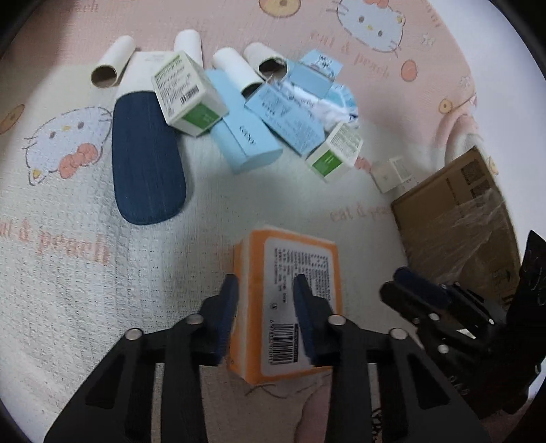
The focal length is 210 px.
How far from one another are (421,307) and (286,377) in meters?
0.120

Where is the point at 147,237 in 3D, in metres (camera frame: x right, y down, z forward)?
(-0.096, 0.008, 0.143)

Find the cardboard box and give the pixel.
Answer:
[457, 232]

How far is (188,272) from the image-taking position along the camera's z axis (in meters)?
0.151

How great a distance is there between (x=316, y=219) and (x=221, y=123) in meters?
0.145

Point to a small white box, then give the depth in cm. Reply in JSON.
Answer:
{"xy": [392, 174], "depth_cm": 29.3}

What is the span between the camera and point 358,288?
226 millimetres

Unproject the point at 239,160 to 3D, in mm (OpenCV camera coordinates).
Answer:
(-29, -63, 190)

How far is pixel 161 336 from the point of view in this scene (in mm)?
70

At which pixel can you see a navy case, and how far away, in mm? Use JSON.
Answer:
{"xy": [147, 160], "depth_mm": 134}

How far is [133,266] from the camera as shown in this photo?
0.131m

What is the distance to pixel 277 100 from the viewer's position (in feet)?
0.624

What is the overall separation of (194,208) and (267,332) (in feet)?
0.381

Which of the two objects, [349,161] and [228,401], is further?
[349,161]

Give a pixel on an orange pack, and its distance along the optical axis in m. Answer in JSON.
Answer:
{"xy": [317, 245], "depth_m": 0.153}

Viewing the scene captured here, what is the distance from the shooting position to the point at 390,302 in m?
0.150

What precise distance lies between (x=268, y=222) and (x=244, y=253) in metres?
0.066

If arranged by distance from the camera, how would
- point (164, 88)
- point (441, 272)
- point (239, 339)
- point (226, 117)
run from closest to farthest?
point (239, 339) → point (164, 88) → point (226, 117) → point (441, 272)

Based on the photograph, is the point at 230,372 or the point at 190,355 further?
the point at 230,372

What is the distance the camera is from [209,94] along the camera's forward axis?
0.469 ft

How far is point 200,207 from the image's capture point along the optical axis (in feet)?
0.571
